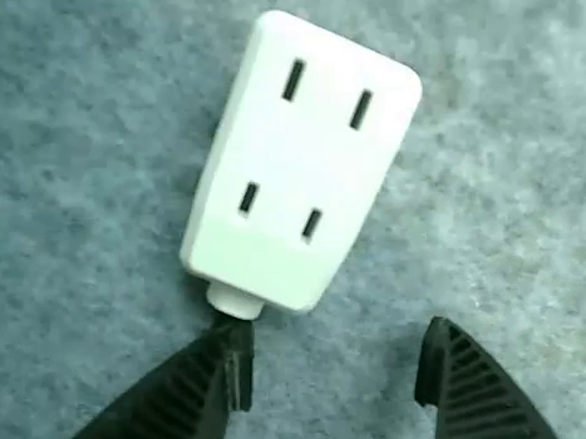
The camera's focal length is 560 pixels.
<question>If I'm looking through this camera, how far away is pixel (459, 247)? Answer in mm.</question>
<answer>121</answer>
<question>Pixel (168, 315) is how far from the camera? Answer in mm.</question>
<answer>121</answer>
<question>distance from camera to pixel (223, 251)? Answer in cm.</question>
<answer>10</answer>
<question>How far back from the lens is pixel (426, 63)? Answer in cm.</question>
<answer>11</answer>
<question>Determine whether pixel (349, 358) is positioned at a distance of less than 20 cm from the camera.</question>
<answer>yes</answer>
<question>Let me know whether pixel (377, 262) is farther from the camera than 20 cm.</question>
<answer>no</answer>
